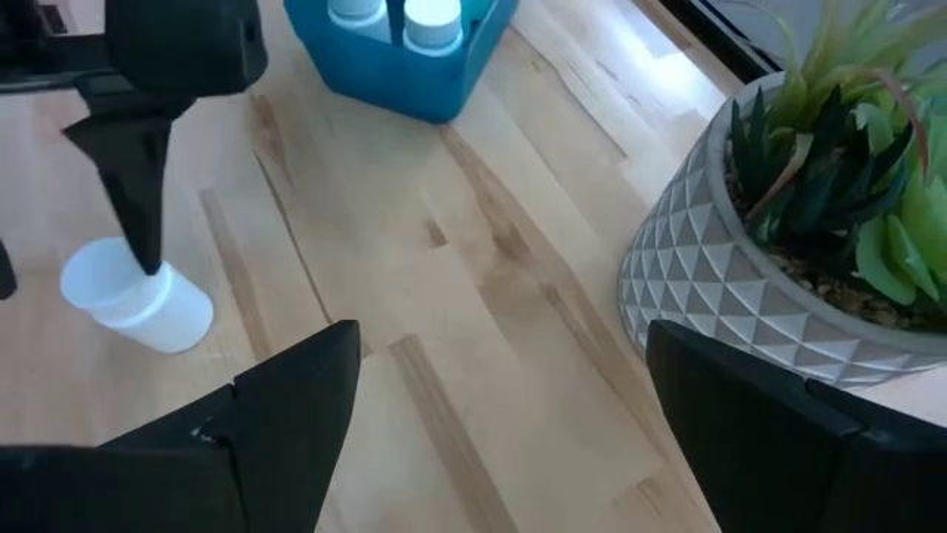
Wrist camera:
1. Down or up: in the picture, where is the bottle at pixel [441, 31] compared with the plant pot at pixel [702, 280]?
(1) up
(2) down
(1) up
2. Which sideways direction is away from the bottle at pixel [441, 31] for the gripper, left or right?
(1) left
(2) right
(2) right
3. which way should the plant pot at pixel [702, 280] move sideways to be horizontally centered in the image? select one please.
(1) right
(2) left
(2) left
4. From where the camera sits, is the plant pot at pixel [702, 280] closer or farther than the bottle at pixel [441, 31]?
(1) closer
(2) farther
(1) closer
